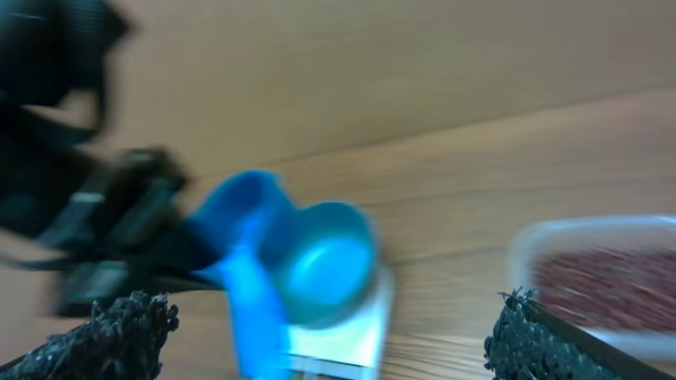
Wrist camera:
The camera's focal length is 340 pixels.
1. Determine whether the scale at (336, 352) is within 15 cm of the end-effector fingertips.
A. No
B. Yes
A
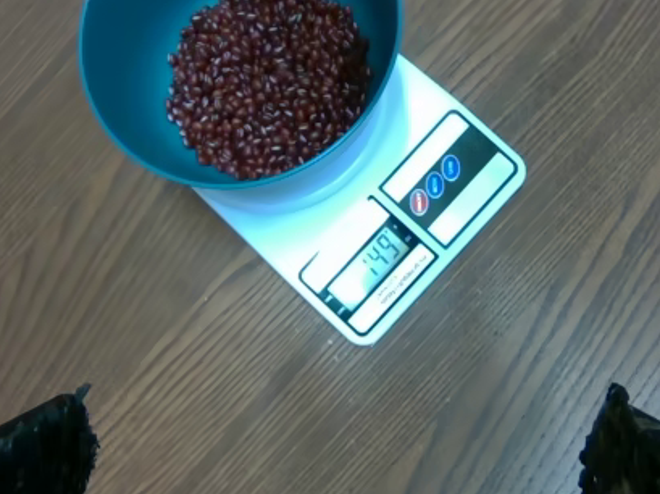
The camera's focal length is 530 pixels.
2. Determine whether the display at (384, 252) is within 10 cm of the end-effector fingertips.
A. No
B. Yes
A
